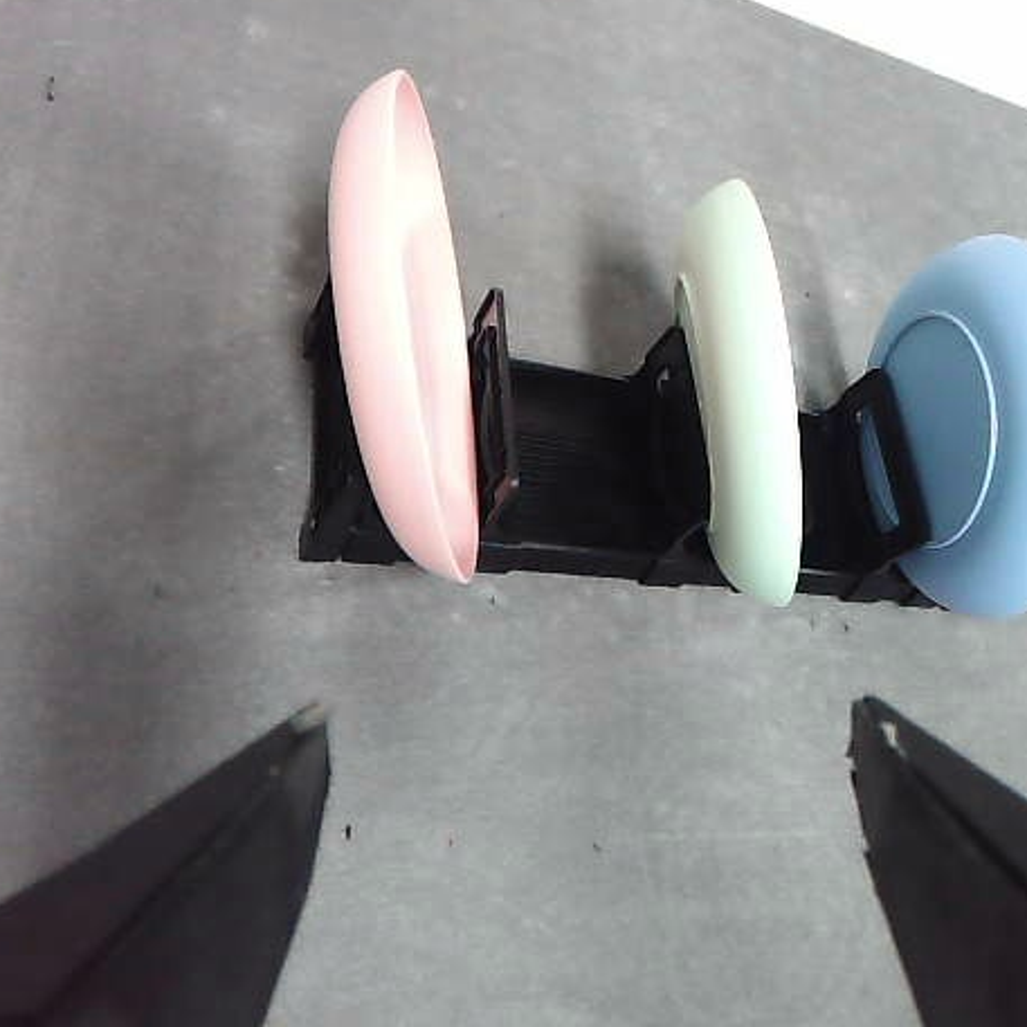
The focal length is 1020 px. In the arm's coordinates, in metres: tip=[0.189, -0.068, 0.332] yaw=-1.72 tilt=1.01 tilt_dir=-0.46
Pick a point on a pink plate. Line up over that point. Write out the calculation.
Pink plate: pixel (401, 320)
Where the gripper would land: (210, 1019)
Error right in the picture ≈ -0.002 m
Error up in the picture ≈ 0.178 m
Picture right, in the arm's axes = (cos(yaw), sin(yaw)) = (cos(-1.72), sin(-1.72)) = (-0.149, -0.989)
Picture up, in the arm's axes = (-sin(yaw), cos(yaw)) = (0.989, -0.149)
Move = error right · picture right + error up · picture up = -0.002 · (-0.149, -0.989) + 0.178 · (0.989, -0.149) = (0.176, -0.025) m
Target = tip + move = (0.189, -0.068) + (0.176, -0.025) = (0.365, -0.093) m
Length of the move = √(0.176² + (-0.025)²) = 0.178 m
Lined up before the move (within 0.02 m)? 0.178 ≥ 0.02, so no
